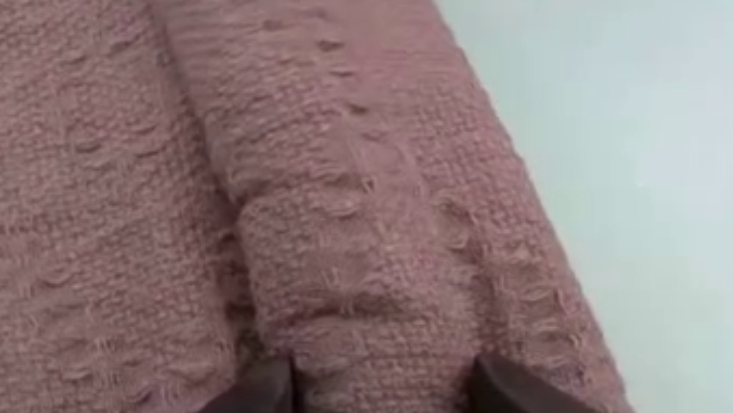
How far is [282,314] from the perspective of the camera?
4.24 inches

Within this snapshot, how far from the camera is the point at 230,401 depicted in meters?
0.09

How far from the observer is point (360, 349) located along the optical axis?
0.336 feet

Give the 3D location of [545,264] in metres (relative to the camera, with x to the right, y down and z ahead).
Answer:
(0.028, 0.010, 0.114)

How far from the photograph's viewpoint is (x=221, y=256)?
0.13 m

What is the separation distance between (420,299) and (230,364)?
0.04 meters

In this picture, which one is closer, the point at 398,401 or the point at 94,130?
the point at 398,401

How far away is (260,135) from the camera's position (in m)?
0.12

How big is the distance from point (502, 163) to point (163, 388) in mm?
70

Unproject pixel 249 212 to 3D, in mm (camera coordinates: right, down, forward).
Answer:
(-20, 1, 118)

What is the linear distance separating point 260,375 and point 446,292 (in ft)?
0.10

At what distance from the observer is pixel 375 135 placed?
4.81 inches

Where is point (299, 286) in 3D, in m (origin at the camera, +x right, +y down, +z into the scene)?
(-0.011, 0.013, 0.108)

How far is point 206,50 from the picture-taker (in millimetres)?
136

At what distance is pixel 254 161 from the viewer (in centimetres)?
12.0

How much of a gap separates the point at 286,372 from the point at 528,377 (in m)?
0.03

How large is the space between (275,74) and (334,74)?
0.01 metres

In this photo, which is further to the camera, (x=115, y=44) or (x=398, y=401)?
(x=115, y=44)

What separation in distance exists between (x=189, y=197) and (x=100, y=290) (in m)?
0.03

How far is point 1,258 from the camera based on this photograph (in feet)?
0.41
